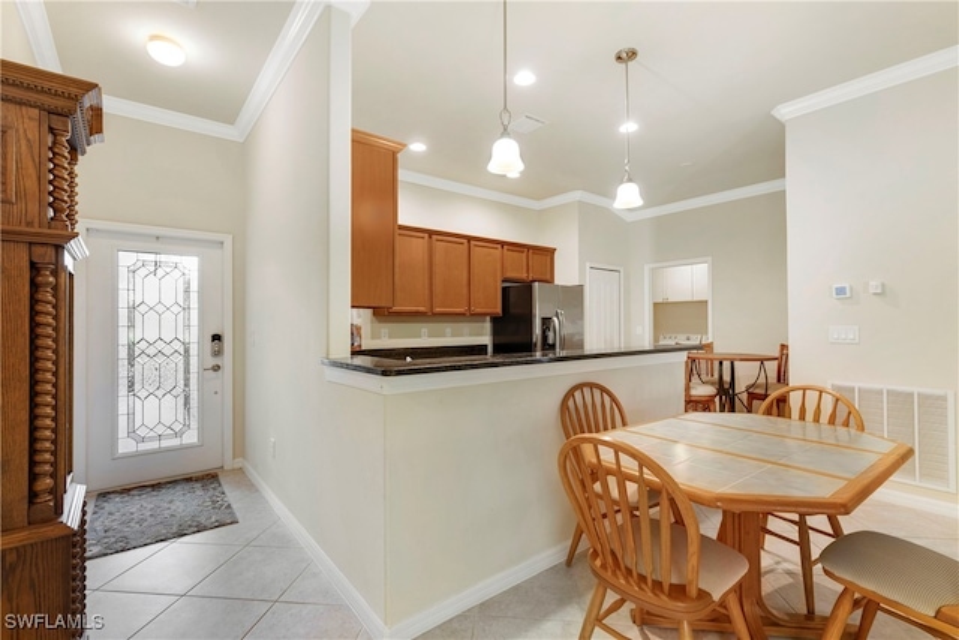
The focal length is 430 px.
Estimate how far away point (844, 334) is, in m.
3.20
